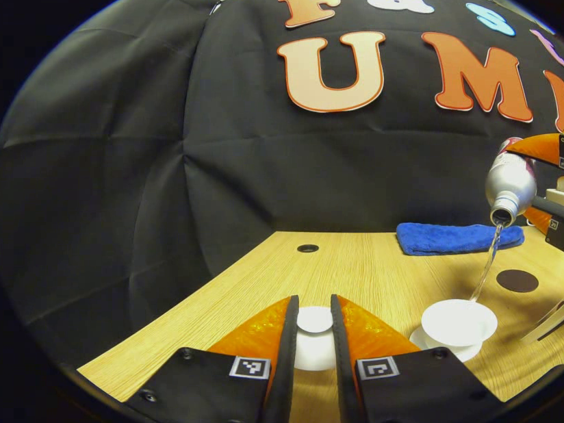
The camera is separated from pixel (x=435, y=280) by 30.8 centimetres.
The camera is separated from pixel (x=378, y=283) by 35.0 centimetres.
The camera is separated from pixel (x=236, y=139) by 62.5 centimetres.
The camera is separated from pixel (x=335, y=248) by 55.3 centimetres.
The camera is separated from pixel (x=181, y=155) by 62.9 centimetres.
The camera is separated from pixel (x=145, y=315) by 46.7 centimetres.
